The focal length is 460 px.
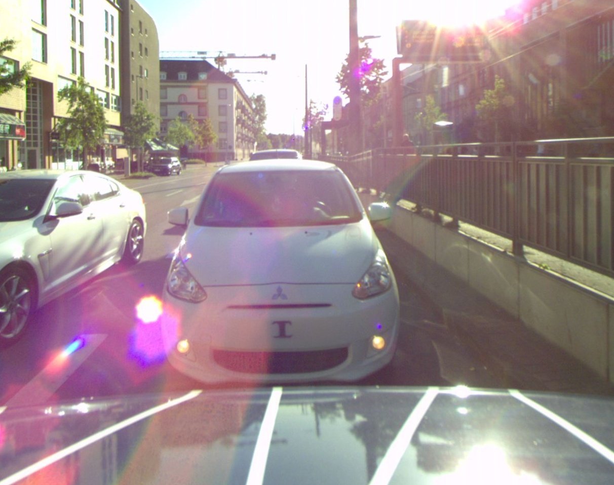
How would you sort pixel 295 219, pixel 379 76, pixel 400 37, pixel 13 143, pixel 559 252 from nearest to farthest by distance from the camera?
pixel 559 252 → pixel 295 219 → pixel 400 37 → pixel 379 76 → pixel 13 143

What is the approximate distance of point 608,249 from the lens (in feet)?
9.72

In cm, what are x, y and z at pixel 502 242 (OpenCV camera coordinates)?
(175, -4, 437)

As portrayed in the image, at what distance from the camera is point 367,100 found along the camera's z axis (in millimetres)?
16973

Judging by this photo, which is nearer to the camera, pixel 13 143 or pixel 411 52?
pixel 411 52

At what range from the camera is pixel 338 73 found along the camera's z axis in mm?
16959

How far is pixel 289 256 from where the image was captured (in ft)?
11.1

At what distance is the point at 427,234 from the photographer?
599cm

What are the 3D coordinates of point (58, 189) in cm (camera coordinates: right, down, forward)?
(-289, -62, 515)

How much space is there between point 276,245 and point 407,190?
4.29 metres

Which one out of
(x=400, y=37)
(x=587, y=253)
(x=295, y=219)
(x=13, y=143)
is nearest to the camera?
(x=587, y=253)

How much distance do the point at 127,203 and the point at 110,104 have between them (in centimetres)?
4371

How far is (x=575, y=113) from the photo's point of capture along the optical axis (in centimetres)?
4342

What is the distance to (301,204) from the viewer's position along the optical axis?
15.1 feet

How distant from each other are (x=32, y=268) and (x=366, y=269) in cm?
308

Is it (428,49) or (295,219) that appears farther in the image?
(428,49)

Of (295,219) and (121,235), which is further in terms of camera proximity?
(121,235)

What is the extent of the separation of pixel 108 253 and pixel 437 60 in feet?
21.5

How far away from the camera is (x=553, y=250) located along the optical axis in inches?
140

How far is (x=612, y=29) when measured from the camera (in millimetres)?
38161

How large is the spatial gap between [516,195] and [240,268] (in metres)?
2.37

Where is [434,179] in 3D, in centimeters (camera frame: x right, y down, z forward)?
(164, -84, 605)

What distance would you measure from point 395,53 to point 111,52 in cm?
4427
